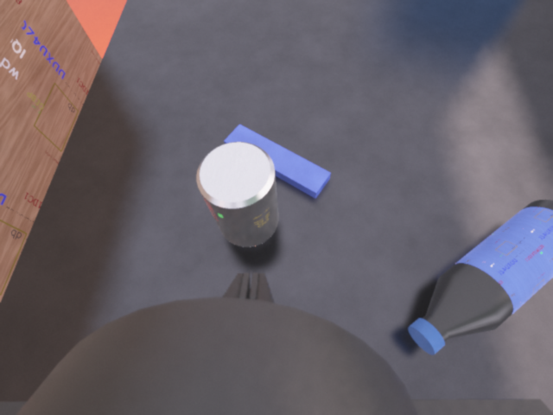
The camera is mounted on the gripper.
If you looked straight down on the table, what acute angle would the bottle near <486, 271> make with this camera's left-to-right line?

35°

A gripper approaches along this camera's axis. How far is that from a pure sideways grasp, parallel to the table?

63°

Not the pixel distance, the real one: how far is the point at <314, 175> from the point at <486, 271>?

21 centimetres

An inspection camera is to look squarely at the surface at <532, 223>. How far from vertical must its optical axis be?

34°

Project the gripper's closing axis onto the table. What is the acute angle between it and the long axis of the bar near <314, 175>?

35°

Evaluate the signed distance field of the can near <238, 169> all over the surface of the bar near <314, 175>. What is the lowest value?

3 centimetres

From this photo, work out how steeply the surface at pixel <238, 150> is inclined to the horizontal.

0°

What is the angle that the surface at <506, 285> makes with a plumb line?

78°

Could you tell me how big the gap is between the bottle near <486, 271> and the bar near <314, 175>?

16 centimetres

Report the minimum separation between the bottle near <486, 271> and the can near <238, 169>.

17 centimetres

